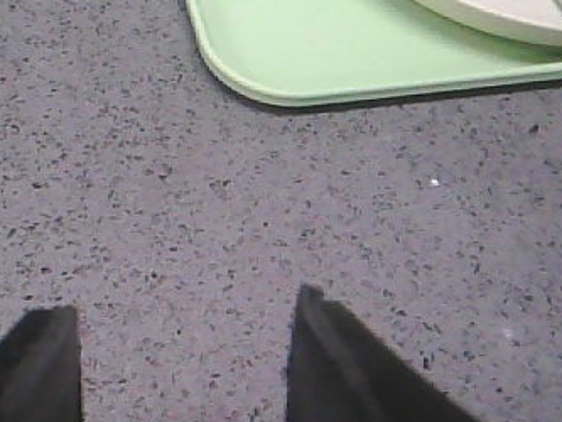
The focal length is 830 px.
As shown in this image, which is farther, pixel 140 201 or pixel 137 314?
pixel 140 201

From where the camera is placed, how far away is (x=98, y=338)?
0.838 feet

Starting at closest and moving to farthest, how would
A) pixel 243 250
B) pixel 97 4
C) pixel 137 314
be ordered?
pixel 137 314 → pixel 243 250 → pixel 97 4

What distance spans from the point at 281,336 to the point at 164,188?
0.07 m

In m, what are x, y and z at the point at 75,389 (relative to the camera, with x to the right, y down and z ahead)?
(-0.028, 0.024, 0.113)

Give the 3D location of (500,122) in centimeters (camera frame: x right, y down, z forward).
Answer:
(8.6, -3.5, 33.8)

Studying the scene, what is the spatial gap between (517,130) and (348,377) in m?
0.26

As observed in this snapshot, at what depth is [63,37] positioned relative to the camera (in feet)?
1.06

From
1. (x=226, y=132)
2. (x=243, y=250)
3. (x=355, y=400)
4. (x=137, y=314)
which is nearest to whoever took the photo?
(x=355, y=400)

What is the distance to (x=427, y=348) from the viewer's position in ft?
0.90

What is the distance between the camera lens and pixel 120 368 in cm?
25.1

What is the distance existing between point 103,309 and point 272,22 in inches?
5.89

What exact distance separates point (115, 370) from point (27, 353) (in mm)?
158

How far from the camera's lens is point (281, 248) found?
286 mm

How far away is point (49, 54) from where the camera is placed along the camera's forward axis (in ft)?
1.04

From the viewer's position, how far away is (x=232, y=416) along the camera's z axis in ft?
0.82

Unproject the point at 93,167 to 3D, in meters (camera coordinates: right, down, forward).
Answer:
(-0.067, -0.015, 0.290)

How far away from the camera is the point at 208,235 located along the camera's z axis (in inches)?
11.17

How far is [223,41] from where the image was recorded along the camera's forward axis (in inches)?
13.20

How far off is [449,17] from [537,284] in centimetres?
11.7

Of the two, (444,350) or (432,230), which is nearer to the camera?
(444,350)

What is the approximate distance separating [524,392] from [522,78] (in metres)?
0.13
